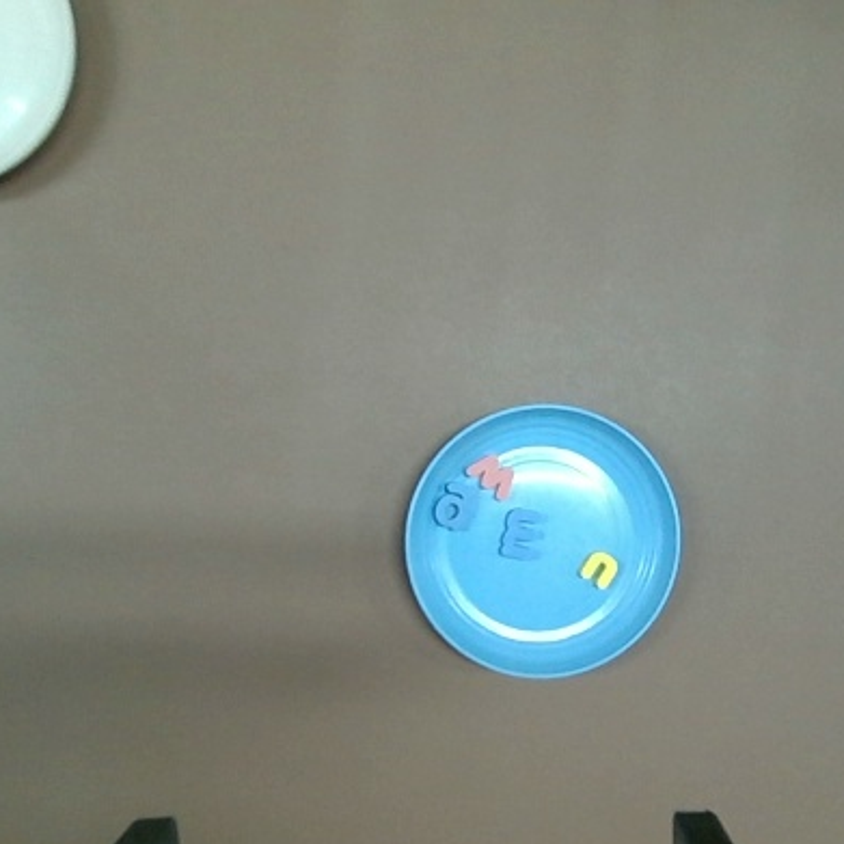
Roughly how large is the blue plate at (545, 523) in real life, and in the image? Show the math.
Actual size ~ 19.6 cm
Edges: (406, 541), (678, 541)
Apparent size = 678 - 406 = 272 px
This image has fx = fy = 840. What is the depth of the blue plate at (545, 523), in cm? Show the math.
Distance from the camera = focal length * actual size / apparent size = 840 * 19.6 / 272 = 60.5 cm
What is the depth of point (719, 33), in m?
0.591
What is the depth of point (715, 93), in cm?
59.5
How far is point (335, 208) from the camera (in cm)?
58.8
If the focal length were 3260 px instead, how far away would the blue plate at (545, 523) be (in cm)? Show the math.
Distance from the camera = focal length * actual size / apparent size = 3260 * 19.6 / 272 = 234.9 cm
